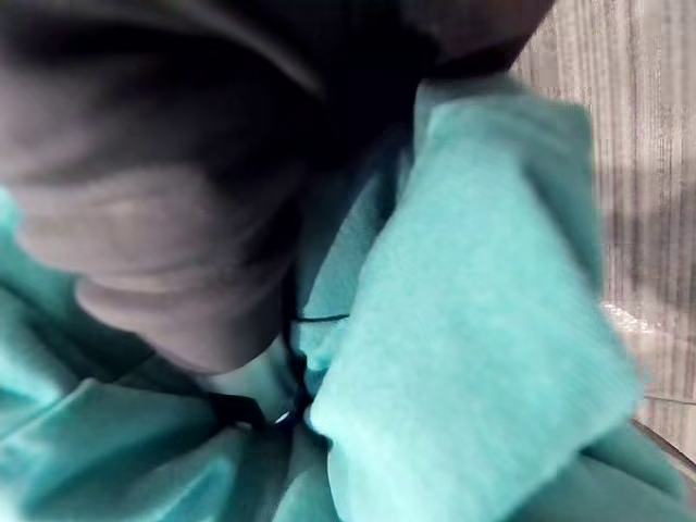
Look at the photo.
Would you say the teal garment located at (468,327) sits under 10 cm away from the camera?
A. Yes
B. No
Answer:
A
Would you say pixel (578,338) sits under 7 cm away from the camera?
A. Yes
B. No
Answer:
A
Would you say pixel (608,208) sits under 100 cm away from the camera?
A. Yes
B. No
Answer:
A
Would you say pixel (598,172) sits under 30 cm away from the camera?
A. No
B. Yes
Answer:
A
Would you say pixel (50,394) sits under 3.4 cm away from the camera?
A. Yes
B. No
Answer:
B
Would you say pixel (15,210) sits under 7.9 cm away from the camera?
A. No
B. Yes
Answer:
B
